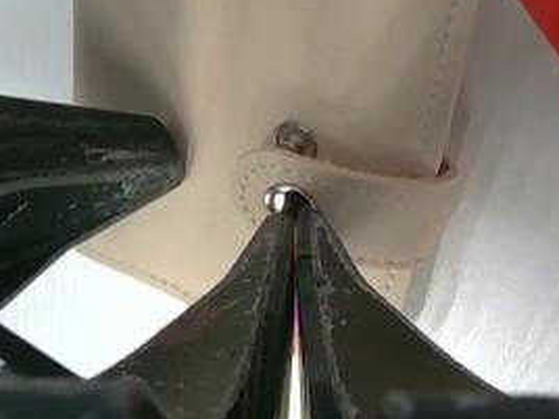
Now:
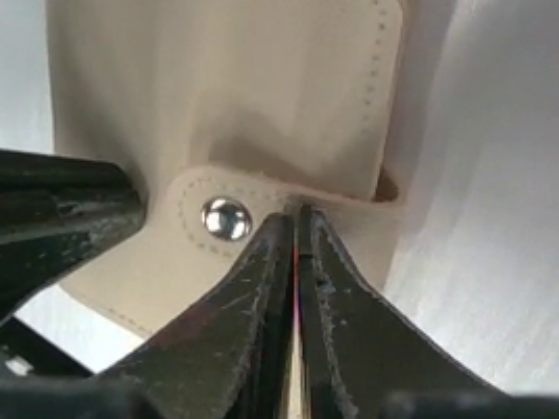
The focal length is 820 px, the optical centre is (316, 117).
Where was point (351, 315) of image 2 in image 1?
on the gripper
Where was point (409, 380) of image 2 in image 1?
on the gripper
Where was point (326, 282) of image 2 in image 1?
on the gripper
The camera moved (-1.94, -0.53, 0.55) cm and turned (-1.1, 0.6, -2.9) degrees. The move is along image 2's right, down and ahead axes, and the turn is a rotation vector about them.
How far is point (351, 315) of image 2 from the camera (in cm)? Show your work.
Same point in image 1: it moves with the camera, so can't triangulate
Estimated depth: about 9.6 cm
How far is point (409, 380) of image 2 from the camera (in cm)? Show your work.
Same point in image 1: it moves with the camera, so can't triangulate
Estimated depth: about 7.7 cm
